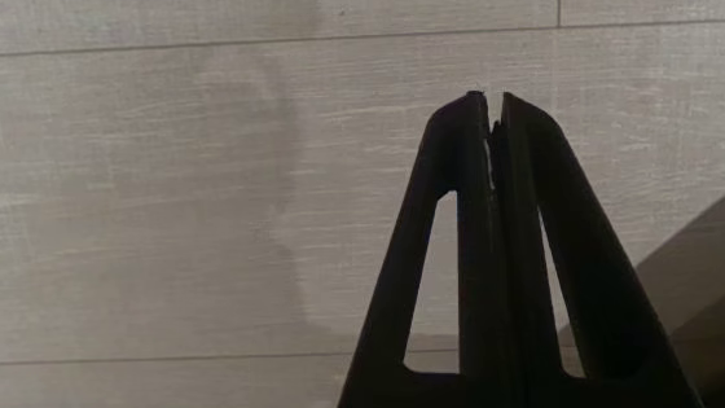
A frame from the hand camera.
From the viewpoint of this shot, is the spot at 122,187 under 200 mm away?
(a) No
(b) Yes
(a)

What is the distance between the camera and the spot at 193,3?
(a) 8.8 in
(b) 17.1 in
(b)

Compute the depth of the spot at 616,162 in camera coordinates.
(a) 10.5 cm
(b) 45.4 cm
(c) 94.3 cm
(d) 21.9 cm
(b)

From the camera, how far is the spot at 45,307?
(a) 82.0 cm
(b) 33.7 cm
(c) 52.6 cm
(c)

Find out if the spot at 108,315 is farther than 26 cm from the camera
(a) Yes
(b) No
(a)

